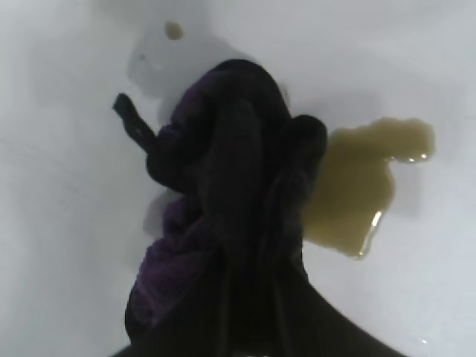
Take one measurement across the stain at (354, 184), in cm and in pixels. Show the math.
Actual size ≈ 6.0 cm
Edge pixels: (315, 242), (398, 120)
Size in pixels = √((398 − 315)² + (242 − 120)²) = 148 px
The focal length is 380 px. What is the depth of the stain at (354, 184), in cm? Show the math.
Depth = focal length × actual size ÷ size in pixels = 380 × 6.0 ÷ 148 = 15.4 cm
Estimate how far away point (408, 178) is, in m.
0.152
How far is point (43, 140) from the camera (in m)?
0.190
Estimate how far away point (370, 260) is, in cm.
15.9
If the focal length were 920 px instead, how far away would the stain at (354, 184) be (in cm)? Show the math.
Depth = focal length × actual size ÷ size in pixels = 920 × 6.0 ÷ 148 = 37.3 cm
